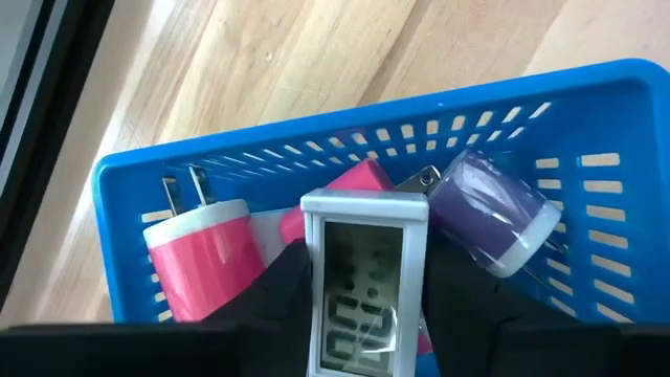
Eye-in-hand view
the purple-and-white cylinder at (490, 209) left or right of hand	right
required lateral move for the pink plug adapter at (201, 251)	left
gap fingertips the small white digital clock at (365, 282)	1.9 cm
